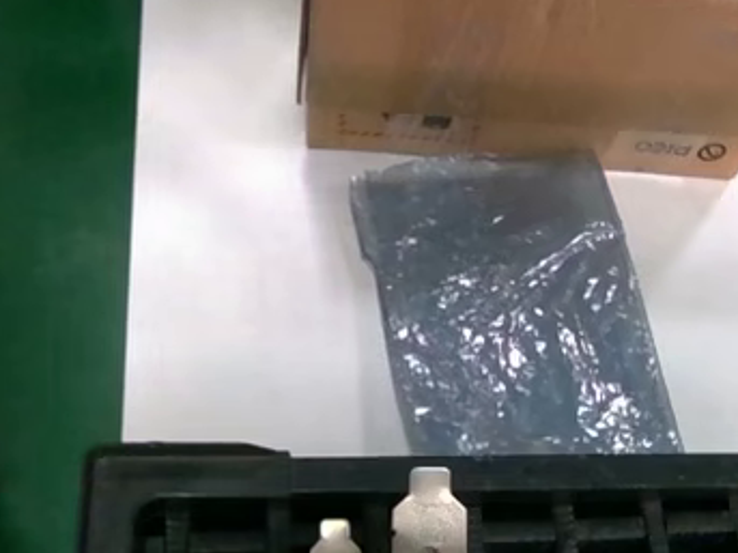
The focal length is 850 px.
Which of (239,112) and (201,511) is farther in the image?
(239,112)

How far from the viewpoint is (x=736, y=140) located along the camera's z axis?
0.561m

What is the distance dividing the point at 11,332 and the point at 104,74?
1.625ft

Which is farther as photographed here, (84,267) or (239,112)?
(84,267)

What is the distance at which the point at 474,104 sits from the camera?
1.758ft

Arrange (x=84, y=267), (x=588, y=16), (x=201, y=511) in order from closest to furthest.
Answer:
(x=201, y=511) → (x=588, y=16) → (x=84, y=267)

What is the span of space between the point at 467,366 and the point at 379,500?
0.179 metres

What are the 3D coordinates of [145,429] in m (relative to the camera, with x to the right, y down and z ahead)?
(-0.127, 0.087, 0.481)

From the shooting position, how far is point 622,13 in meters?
0.465

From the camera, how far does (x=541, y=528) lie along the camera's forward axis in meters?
0.345

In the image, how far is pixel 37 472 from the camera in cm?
111.3

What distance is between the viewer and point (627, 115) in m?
0.541

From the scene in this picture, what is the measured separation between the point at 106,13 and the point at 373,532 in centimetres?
140.0

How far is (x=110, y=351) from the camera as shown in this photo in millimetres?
1206

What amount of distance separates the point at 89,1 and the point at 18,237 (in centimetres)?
50.2

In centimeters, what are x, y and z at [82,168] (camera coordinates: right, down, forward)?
(-45.7, -17.1, 135.5)

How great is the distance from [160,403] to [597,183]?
1.032 ft

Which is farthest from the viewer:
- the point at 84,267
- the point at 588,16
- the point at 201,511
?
the point at 84,267

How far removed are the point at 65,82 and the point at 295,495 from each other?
1.279 m

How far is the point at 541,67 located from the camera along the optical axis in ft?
1.654

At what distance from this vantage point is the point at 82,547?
30.0 cm

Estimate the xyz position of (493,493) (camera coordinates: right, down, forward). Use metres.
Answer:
(0.049, 0.086, 0.333)
